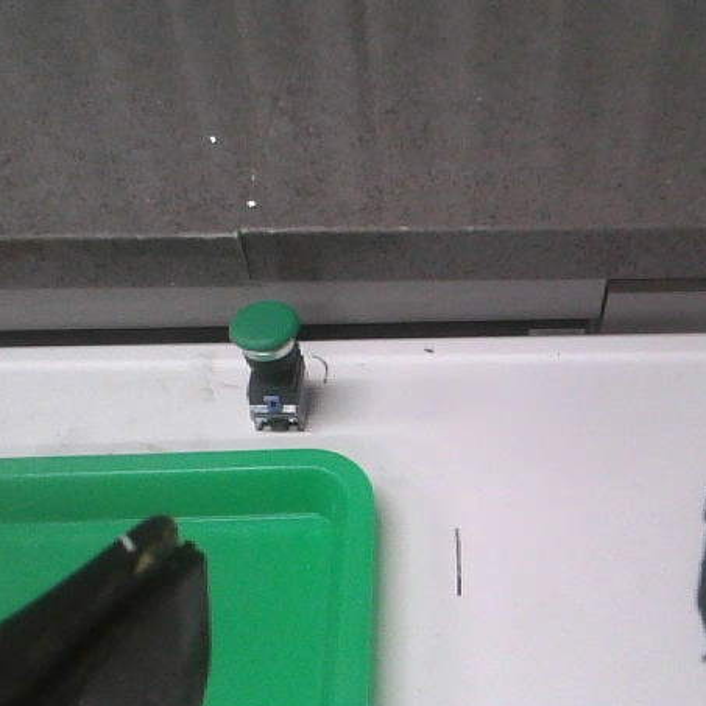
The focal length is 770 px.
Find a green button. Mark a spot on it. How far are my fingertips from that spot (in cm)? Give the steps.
Where the fingertips would meet: pixel (451, 566), depth ≈ 11.7 cm
Green button: pixel (265, 326), depth ≈ 41.8 cm
Ahead = object depth - fingertip depth = 41.8 - 11.7 = 30.1 cm
Right of the fingertips ≈ -9.3 cm
Down from the fingertips ≈ -4.8 cm
Straight-line distance = sqrt(ahead^2 + right^2 + down^2) = sqrt(30.1^2 + (-9.3)^2 + (-4.8)^2) = 31.9 cm
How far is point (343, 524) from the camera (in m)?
0.392
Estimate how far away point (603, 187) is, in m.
0.477
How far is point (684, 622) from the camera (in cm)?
37.5
